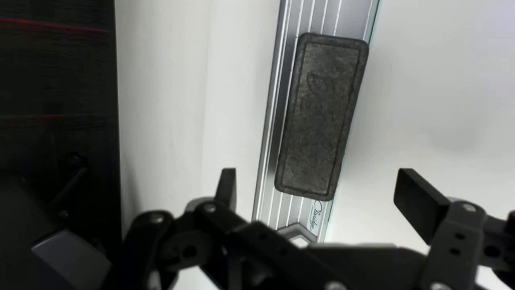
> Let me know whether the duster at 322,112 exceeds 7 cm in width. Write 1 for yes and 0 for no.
0
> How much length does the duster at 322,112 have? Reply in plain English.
About 11.8 cm.
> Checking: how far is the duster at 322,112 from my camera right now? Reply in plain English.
The depth is 21.0 cm.
